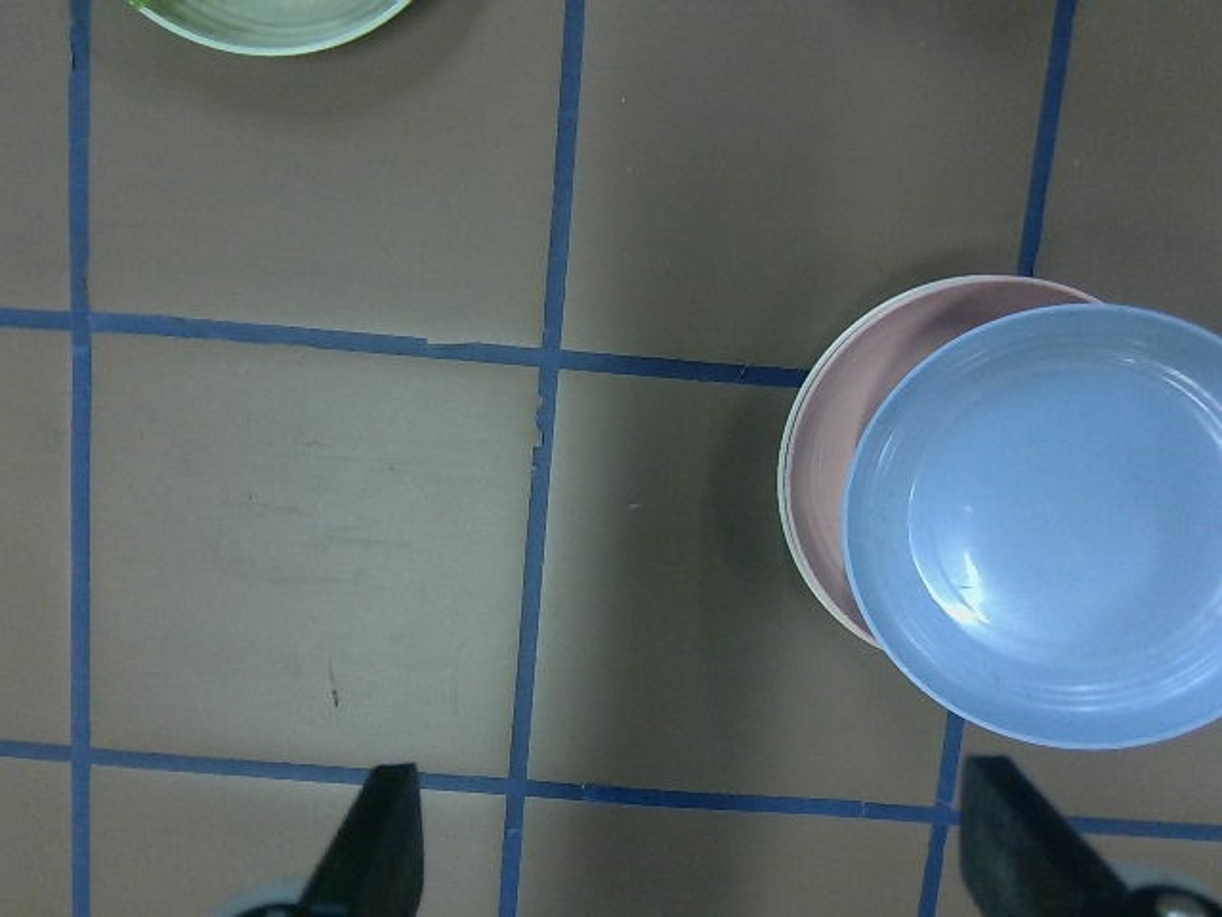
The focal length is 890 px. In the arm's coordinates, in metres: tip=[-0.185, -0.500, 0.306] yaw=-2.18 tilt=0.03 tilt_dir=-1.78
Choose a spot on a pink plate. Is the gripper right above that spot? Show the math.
Pink plate: pixel (867, 362)
Spot straight below the gripper: (629, 508)
Error right in the picture ≈ 0.122 m
Error up in the picture ≈ 0.075 m
Picture right, in the arm's axes = (cos(yaw), sin(yaw)) = (cos(-2.18), sin(-2.18)) = (-0.572, -0.820)
Picture up, in the arm's axes = (-sin(yaw), cos(yaw)) = (0.820, -0.572)
Move = error right * picture right + error up * picture up = 0.122 * (-0.572, -0.820) + 0.075 * (0.820, -0.572) = (-0.008, -0.143) m
New position = tip + move = (-0.185, -0.500) + (-0.008, -0.143) = (-0.193, -0.643) m
Distance to move = sqrt((-0.008)^2 + (-0.143)^2) = 0.143 m
Lined up (within 0.02 m)? 0.143 >= 0.02, so no
